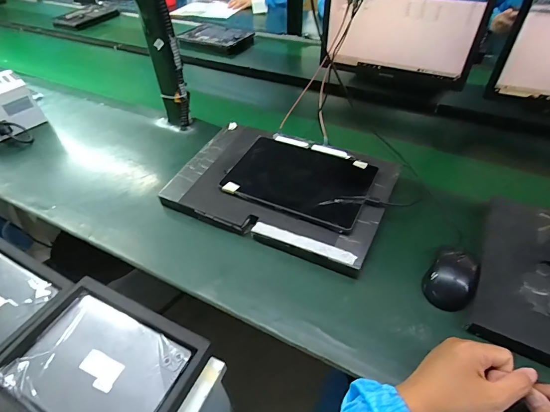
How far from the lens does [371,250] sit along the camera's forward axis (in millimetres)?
531

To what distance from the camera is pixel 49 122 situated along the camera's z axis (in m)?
0.855

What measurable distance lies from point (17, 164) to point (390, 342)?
84.8 cm

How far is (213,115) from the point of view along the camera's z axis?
1.181 metres

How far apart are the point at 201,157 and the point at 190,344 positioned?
35.5 centimetres

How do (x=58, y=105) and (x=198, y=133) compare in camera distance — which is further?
(x=58, y=105)

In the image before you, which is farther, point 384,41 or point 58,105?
point 384,41

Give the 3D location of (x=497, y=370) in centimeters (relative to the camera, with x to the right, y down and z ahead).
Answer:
(23.8, 17.6, 35.9)

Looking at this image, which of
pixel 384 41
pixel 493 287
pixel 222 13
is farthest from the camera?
pixel 222 13

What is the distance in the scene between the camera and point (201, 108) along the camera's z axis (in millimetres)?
1170

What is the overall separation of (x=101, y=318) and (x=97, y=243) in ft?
0.432

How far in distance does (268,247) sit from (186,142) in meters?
0.368

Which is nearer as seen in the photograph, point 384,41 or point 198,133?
point 198,133

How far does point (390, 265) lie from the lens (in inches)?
20.39

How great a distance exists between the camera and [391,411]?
1.112 ft

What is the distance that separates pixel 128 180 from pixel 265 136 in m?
0.299

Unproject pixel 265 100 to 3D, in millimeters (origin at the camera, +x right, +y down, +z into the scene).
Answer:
(-34, -364, 1163)

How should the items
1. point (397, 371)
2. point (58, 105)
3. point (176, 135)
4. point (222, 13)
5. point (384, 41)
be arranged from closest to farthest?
point (397, 371) < point (176, 135) < point (58, 105) < point (384, 41) < point (222, 13)

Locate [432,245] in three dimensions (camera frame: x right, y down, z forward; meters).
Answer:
(0.253, 0.063, 0.539)

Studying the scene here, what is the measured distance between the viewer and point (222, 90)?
116.1 cm

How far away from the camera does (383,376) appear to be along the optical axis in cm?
41.9

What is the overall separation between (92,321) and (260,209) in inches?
13.88

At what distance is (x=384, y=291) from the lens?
19.64 inches
